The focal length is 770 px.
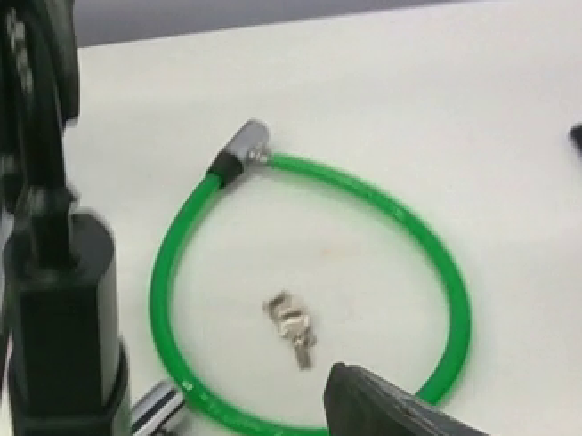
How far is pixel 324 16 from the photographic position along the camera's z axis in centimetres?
75.6

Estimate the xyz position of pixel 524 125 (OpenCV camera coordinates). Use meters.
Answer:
(0.158, -0.063, 0.599)

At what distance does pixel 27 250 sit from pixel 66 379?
0.03 meters

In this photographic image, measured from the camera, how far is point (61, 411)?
0.513 feet

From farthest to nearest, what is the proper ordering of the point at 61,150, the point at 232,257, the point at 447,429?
the point at 232,257 > the point at 61,150 > the point at 447,429

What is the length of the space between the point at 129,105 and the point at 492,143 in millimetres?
272

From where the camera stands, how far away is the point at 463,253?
0.51m

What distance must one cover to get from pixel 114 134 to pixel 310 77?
0.536ft

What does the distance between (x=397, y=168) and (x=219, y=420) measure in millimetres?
239

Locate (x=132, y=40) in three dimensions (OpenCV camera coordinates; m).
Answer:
(-0.151, -0.170, 0.736)

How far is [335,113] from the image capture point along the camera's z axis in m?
0.61

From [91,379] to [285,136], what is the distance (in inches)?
17.70

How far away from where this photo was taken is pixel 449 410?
424 millimetres

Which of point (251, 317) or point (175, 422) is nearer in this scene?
point (175, 422)

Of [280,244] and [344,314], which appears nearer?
[344,314]

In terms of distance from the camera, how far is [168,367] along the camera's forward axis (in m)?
0.43

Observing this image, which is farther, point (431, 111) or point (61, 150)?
point (431, 111)

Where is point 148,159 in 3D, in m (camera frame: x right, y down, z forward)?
(-0.106, -0.044, 0.574)

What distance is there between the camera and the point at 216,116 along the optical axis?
611 millimetres

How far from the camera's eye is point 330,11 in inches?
29.66

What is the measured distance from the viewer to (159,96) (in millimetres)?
632

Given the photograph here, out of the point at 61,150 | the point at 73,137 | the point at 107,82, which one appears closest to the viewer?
the point at 61,150

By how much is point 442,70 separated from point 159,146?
228mm
